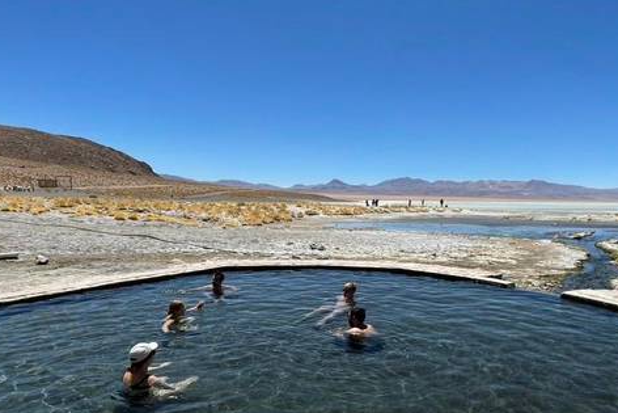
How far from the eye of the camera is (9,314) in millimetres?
9605

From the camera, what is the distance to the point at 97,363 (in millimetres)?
7216

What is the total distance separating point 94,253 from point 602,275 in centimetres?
1824

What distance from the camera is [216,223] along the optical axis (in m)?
31.9

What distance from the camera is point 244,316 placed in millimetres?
9834

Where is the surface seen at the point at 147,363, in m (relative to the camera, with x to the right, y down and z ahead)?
(-2.26, 2.23, 6.27)

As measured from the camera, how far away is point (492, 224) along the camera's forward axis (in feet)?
138

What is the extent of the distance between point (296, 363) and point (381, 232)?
23811 millimetres

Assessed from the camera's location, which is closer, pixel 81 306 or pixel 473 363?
pixel 473 363

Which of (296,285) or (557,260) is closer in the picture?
(296,285)

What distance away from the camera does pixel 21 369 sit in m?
7.01

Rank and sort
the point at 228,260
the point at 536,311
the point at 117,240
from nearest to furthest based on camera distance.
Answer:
1. the point at 536,311
2. the point at 228,260
3. the point at 117,240

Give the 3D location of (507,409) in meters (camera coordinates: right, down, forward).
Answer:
(2.62, 2.69, 5.48)

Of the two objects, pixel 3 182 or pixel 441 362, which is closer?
pixel 441 362

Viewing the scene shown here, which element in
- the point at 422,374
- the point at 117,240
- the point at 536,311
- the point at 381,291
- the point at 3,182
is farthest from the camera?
the point at 3,182

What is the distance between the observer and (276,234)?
1081 inches

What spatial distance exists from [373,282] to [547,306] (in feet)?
15.4

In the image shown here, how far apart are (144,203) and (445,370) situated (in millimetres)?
41497

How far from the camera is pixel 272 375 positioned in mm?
6750

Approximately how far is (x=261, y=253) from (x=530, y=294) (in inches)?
426

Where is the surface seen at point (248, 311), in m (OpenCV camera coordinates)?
(-1.38, 2.45, 10.22)

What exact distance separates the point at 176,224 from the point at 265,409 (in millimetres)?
25203

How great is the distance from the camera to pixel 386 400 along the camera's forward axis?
586 centimetres
